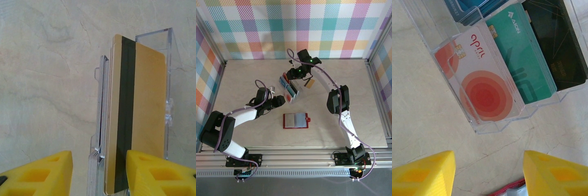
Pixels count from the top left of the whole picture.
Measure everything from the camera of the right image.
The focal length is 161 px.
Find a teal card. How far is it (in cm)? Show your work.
Pixel: (523, 61)
Opposite edges: (502, 10), (541, 99)
Apparent size = √((541 - 502)² + (99 - 10)²) = 97 px
Real size ≈ 8.5 cm
Depth = focal length × real size / apparent size = 161 × 8.5 / 97 = 14.1 cm
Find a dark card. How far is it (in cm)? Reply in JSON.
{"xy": [559, 45], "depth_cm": 14.1}
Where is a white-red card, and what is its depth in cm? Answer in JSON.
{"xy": [481, 86], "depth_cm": 15.2}
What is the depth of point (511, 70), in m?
0.15
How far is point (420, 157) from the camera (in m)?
0.14
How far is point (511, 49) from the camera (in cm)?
14.2
